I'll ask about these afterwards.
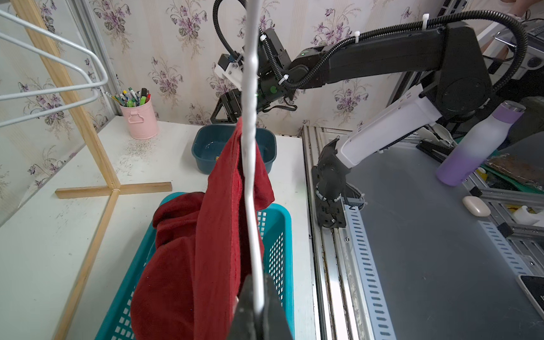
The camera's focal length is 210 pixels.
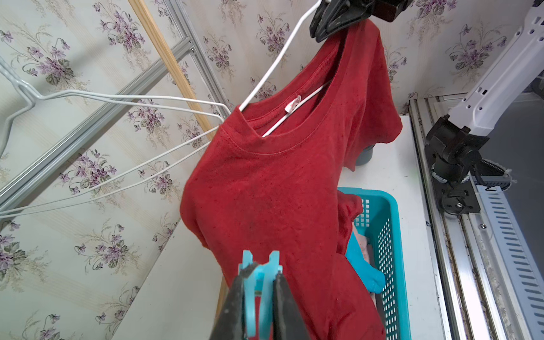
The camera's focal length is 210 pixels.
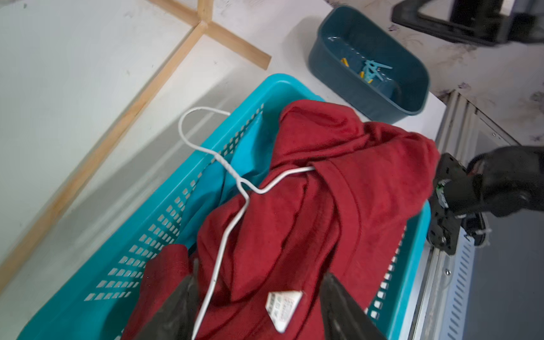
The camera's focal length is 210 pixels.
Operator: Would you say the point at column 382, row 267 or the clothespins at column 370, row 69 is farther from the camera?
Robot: the clothespins at column 370, row 69
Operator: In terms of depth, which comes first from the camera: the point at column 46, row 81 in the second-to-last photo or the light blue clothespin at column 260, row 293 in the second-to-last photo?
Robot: the light blue clothespin at column 260, row 293 in the second-to-last photo
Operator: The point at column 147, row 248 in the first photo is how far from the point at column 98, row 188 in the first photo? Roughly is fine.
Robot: approx. 29 centimetres
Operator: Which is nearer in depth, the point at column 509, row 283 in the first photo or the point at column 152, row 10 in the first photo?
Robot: the point at column 509, row 283 in the first photo
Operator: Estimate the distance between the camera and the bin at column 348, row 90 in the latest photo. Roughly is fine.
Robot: approx. 42 centimetres
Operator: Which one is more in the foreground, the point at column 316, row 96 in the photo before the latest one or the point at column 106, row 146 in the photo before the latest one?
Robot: the point at column 316, row 96 in the photo before the latest one
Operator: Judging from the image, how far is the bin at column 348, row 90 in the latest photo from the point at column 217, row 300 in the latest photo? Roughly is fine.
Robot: approx. 40 centimetres
